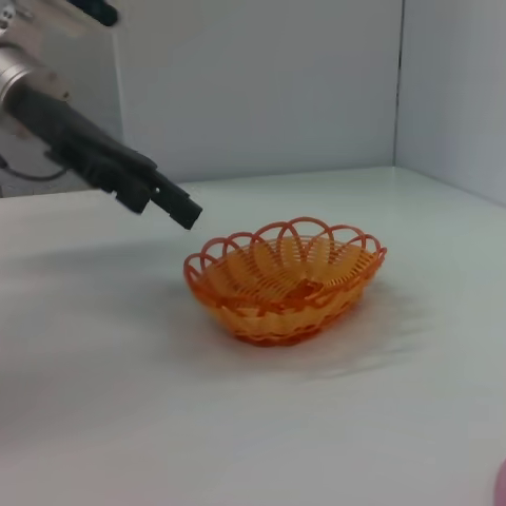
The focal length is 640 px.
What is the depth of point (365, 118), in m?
0.95
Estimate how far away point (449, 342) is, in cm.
43.3
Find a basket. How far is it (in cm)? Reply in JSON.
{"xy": [275, 290], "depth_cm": 46.2}
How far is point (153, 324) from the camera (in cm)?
45.5
